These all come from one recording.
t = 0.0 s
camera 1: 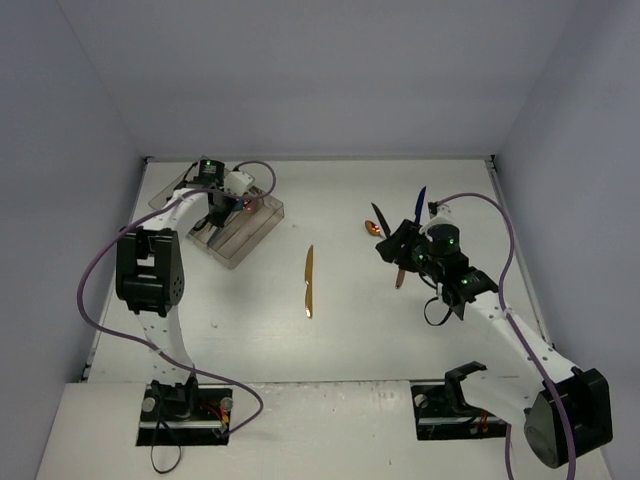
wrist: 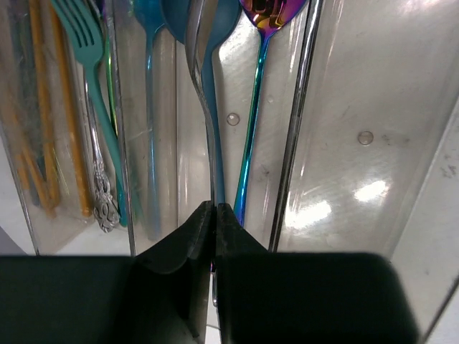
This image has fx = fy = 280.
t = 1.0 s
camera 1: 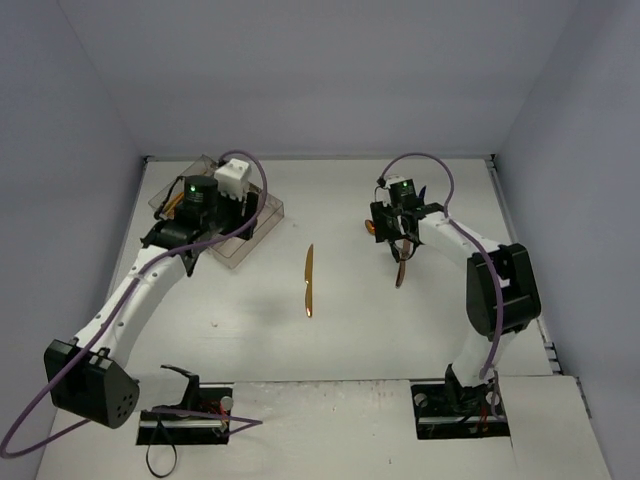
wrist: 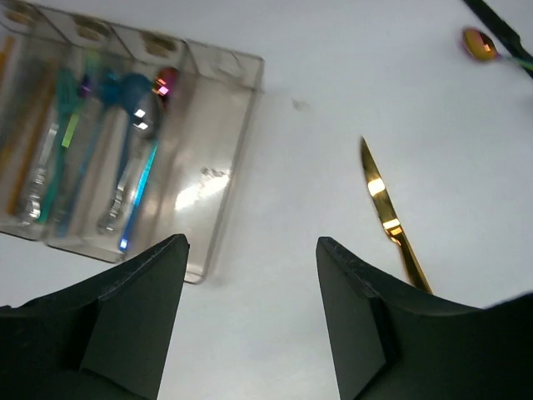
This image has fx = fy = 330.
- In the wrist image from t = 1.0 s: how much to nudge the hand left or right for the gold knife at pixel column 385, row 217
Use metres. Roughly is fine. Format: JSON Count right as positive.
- {"right_m": 0.14}
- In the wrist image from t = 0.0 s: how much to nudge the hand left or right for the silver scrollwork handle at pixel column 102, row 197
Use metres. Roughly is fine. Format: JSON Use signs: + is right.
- {"right_m": -0.10}
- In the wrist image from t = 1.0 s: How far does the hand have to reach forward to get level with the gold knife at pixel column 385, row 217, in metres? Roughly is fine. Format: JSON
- {"estimate_m": 0.14}
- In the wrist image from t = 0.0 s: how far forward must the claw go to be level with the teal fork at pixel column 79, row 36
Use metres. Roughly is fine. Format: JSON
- {"estimate_m": 0.10}
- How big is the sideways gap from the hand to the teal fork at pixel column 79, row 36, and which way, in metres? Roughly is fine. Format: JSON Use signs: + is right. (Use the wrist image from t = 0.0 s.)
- {"right_m": -0.09}
